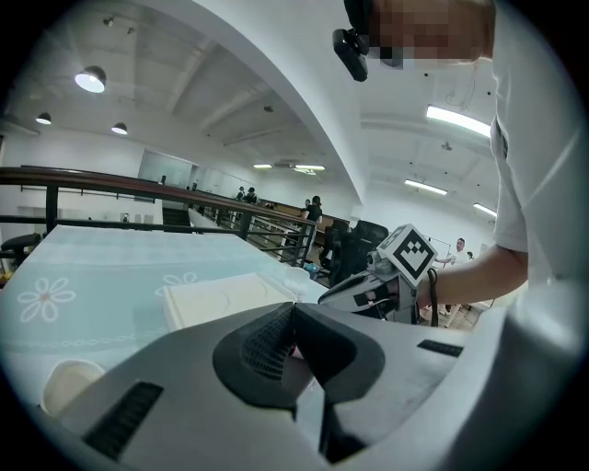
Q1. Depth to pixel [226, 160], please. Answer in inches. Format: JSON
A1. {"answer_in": 230.9}

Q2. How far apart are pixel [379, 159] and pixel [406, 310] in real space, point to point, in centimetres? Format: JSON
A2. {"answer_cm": 485.1}

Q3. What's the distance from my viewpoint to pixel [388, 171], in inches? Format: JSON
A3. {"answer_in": 153.0}

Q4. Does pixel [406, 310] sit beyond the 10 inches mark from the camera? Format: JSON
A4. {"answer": false}

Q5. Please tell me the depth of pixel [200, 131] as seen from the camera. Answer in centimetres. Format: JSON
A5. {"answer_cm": 441.5}

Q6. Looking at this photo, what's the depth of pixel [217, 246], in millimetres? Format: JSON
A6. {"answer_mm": 670}

